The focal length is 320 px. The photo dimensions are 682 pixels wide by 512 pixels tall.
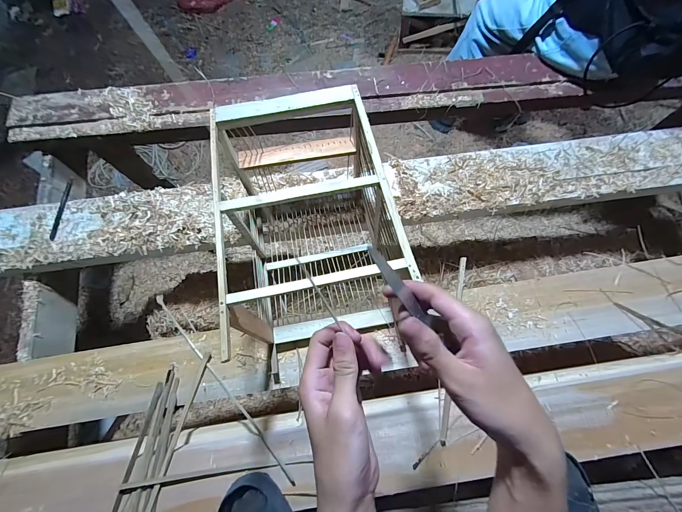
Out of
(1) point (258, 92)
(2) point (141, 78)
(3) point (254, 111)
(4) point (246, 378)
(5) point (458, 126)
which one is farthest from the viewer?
(2) point (141, 78)

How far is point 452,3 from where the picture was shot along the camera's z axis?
132.4 cm

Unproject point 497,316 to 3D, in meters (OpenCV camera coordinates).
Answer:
(0.266, 0.103, 0.536)

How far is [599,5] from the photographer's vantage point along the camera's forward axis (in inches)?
22.61

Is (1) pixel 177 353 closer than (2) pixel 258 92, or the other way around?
(1) pixel 177 353

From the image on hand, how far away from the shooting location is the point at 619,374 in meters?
0.51

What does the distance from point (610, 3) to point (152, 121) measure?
0.93 metres

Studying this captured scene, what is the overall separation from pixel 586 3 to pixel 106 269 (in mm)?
1540

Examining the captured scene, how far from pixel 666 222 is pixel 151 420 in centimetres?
155.1

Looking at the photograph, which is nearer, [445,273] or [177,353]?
[177,353]

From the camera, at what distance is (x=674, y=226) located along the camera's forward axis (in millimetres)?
1062

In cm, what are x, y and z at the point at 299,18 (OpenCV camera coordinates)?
(-21.0, -121.0, 160.2)

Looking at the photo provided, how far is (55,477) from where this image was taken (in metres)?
0.47

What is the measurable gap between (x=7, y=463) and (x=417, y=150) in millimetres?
1408

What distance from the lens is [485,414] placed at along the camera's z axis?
22.1 centimetres

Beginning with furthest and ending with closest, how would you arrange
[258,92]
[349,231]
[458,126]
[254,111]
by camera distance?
[458,126] > [258,92] > [349,231] > [254,111]

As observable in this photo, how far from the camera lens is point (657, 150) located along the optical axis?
25.78 inches

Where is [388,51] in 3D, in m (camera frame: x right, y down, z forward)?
(0.229, -0.984, 1.514)

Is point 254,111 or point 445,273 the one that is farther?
point 445,273

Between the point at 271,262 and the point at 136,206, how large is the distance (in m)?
0.31

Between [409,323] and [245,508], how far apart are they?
0.41 metres

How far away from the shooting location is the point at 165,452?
49.7 centimetres

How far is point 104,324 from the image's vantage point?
111.9 centimetres
